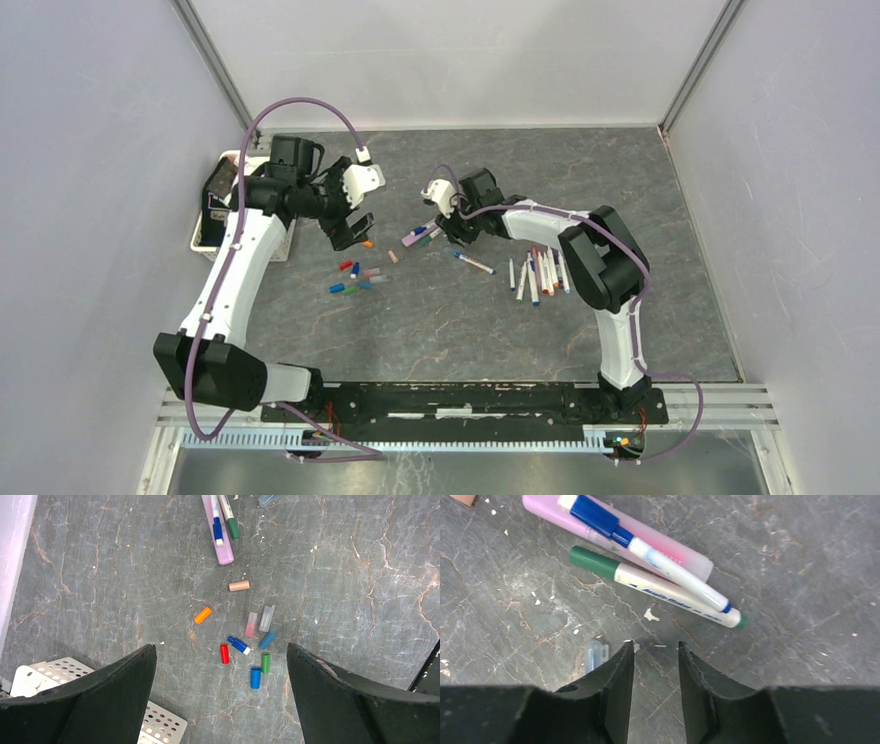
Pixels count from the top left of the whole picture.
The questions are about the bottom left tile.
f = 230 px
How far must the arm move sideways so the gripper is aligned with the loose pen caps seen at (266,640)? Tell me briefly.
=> Should be 7.0 centimetres right.
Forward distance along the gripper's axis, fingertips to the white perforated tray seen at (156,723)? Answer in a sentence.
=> That'd be 2.0 centimetres.
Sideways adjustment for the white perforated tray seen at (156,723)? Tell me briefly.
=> About 10.7 centimetres left.
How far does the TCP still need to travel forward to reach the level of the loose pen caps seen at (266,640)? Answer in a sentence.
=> The loose pen caps seen at (266,640) are 11.6 centimetres ahead.
